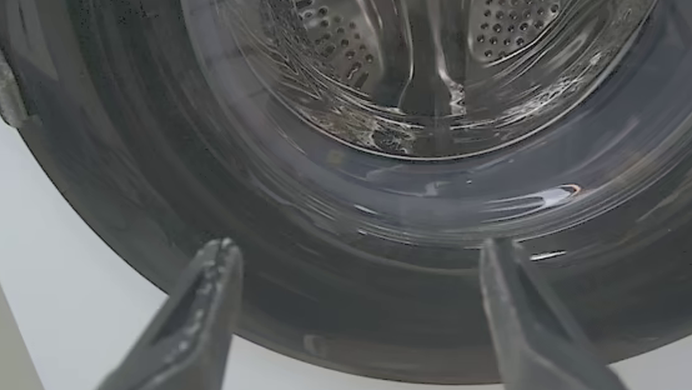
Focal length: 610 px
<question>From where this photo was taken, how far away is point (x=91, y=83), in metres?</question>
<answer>0.326 m</answer>
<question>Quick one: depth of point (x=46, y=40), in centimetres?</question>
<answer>31.2 cm</answer>
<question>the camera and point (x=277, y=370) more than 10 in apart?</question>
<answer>yes</answer>
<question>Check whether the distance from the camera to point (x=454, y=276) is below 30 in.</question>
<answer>yes</answer>
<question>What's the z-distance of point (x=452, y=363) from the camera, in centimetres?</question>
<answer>41.4 cm</answer>
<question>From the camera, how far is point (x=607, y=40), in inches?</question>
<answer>15.1 in</answer>
